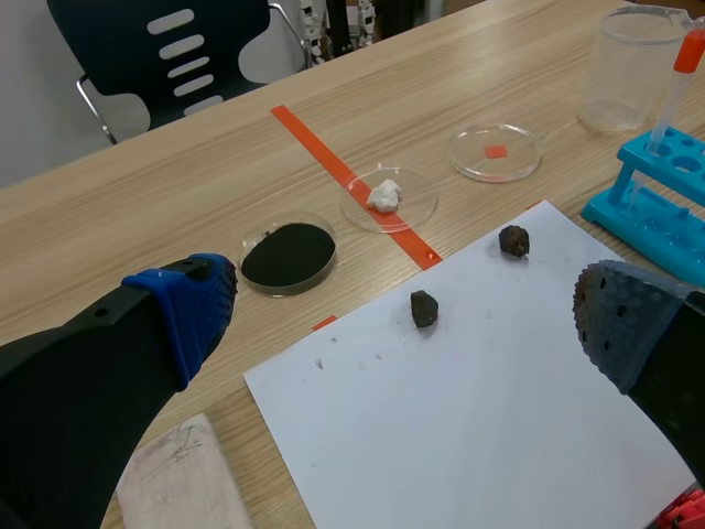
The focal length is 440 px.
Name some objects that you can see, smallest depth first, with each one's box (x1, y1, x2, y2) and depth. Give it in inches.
white paper sheet: [246, 203, 693, 529], 11.3 in
dark brown rock: [411, 290, 438, 328], 12.3 in
blue test tube rack: [582, 128, 705, 287], 13.4 in
dark brown rock: [499, 226, 530, 258], 13.6 in
black powder: [241, 224, 335, 287], 14.9 in
orange tape strip: [271, 106, 442, 270], 14.9 in
petri dish: [238, 212, 336, 296], 14.9 in
clear plastic beaker: [577, 6, 692, 132], 15.5 in
petri dish: [340, 164, 438, 233], 16.1 in
petri dish: [448, 125, 542, 183], 17.3 in
red plastic object: [485, 144, 508, 159], 17.5 in
black chair: [47, 0, 310, 144], 39.7 in

